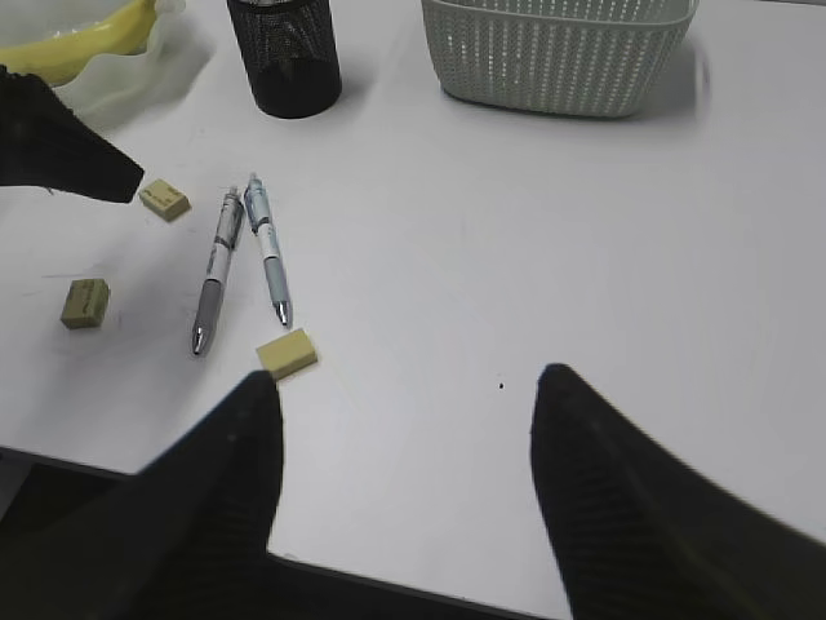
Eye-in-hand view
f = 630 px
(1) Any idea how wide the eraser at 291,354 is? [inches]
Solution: 1.2 inches
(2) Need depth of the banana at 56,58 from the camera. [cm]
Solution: 48.7 centimetres
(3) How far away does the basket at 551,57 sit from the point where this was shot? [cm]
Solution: 45.0 centimetres
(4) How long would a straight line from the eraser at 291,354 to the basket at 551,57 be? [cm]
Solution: 27.6 centimetres
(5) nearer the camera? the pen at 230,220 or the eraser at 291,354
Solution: the eraser
